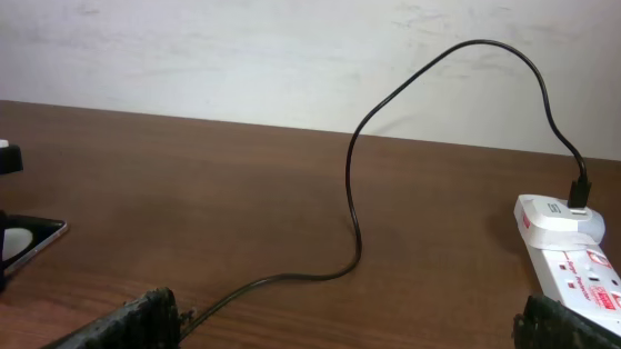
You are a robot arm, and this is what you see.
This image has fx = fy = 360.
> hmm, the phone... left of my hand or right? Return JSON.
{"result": "left"}
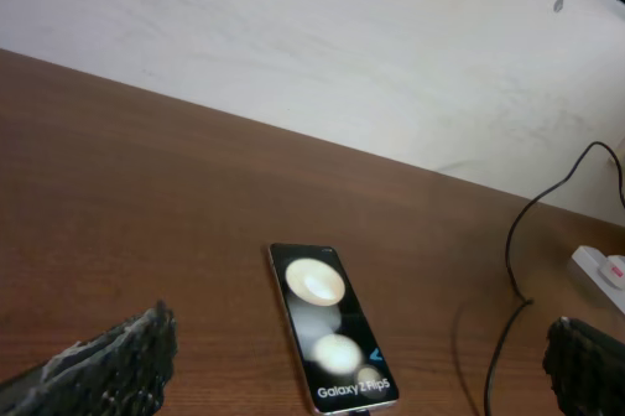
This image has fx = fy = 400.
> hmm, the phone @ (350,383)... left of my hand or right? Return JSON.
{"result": "left"}
